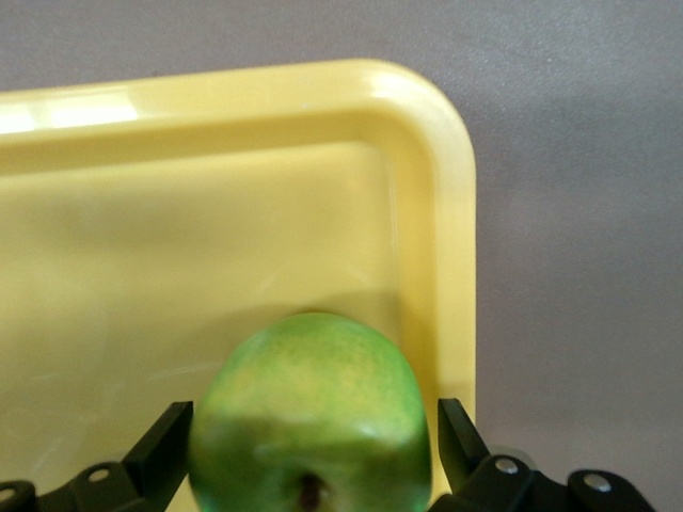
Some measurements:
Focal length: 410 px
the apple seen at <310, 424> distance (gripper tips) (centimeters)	5.6
